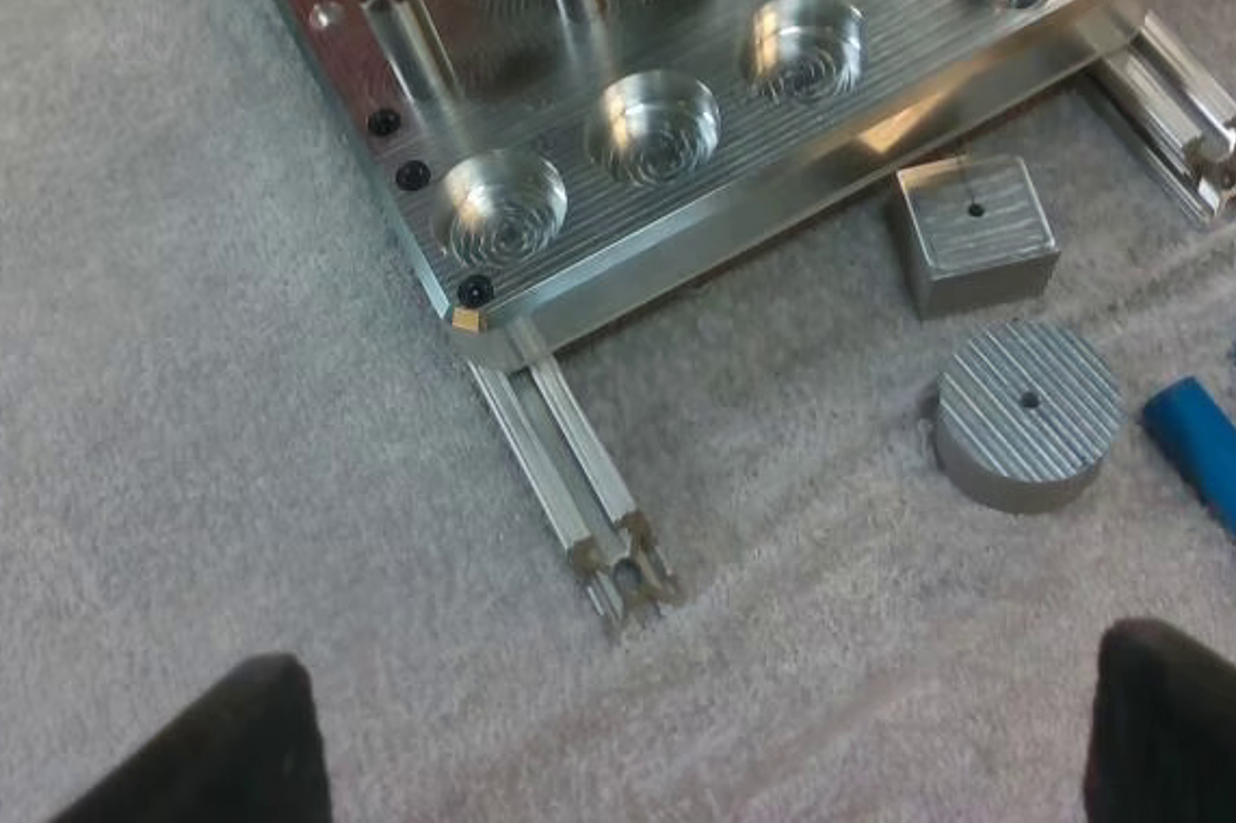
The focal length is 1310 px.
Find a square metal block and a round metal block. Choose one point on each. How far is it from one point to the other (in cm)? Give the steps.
Square metal block: pixel (975, 232), depth ≈ 39.6 cm
Round metal block: pixel (1031, 412), depth ≈ 37.1 cm
Difference in the image plane ≈ 5.3 cm
Depth difference = 39.6 − 37.1 = 2.5 cm
Straight-line distance = √(difference in the image plane² + depth difference²) = √(5.3² + 2.5²) = 5.9 cm
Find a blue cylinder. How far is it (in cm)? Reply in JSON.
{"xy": [1185, 421], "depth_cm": 37.9}
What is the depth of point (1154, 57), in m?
0.423
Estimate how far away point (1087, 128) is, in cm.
44.0
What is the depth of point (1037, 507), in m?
0.381
